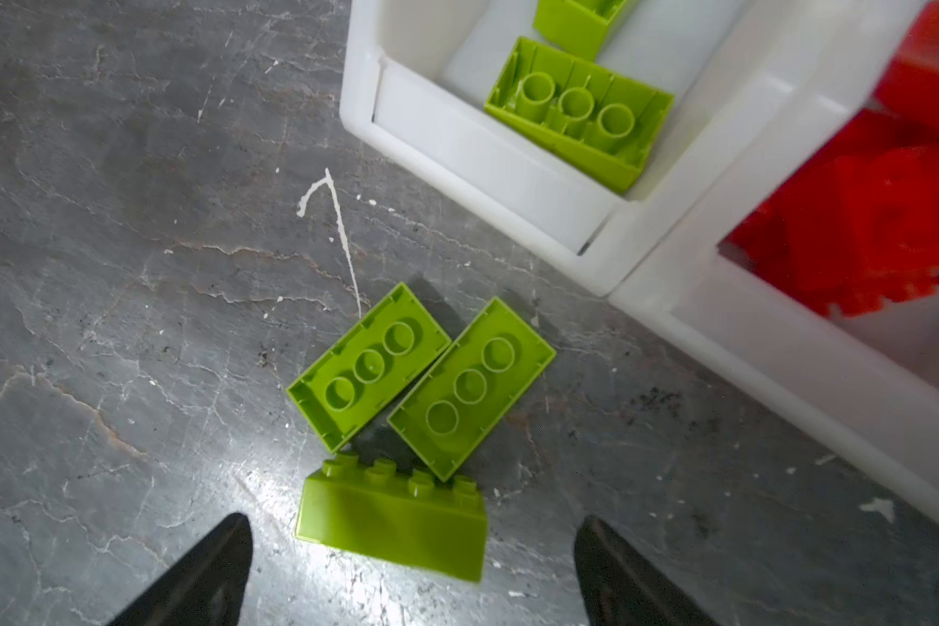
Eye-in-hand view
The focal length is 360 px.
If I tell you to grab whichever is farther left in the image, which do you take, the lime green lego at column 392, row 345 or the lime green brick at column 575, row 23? The lime green lego
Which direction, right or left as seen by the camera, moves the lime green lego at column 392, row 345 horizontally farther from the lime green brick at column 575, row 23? Left
